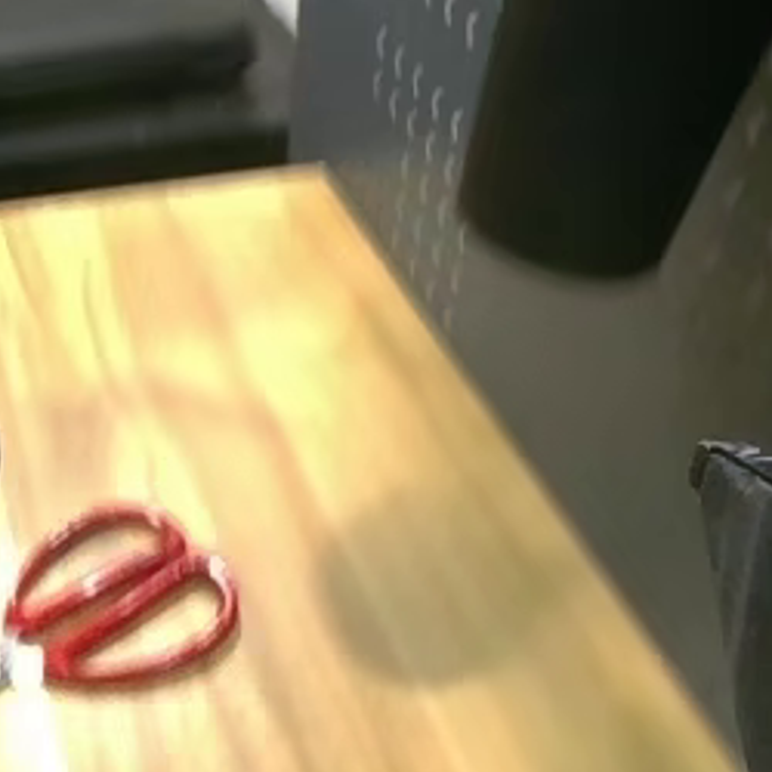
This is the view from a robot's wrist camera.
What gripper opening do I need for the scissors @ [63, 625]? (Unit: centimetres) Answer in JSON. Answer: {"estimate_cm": 9.2}
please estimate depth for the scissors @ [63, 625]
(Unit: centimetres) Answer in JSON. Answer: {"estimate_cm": 48.7}
